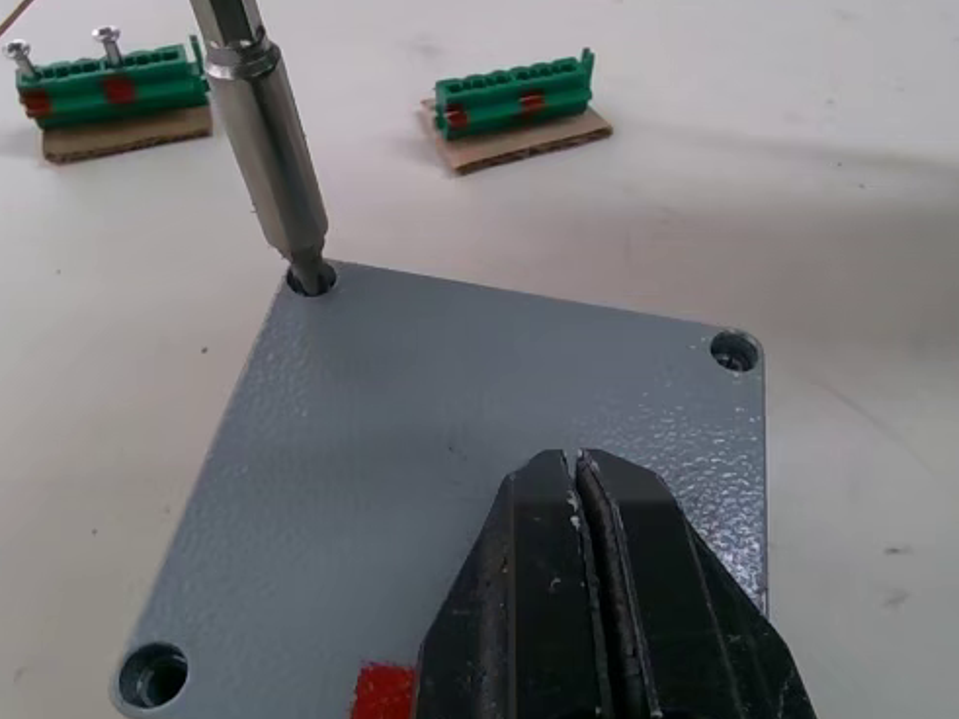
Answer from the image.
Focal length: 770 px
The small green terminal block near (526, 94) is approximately 0.015 metres in width.
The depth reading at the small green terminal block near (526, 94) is 0.219 metres.
